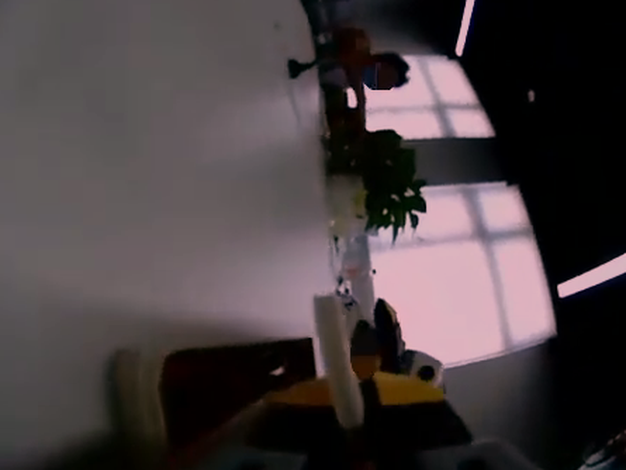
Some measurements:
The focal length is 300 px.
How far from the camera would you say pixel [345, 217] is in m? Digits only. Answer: 1.00
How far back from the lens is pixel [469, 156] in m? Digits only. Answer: 2.84
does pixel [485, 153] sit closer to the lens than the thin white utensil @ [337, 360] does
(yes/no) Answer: no
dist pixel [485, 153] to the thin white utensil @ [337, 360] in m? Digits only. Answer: 3.48
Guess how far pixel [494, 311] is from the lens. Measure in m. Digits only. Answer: 2.25
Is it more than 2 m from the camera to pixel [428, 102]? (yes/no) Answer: yes
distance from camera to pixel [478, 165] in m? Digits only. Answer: 2.79
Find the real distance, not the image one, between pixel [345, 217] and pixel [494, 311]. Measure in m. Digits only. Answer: 2.11
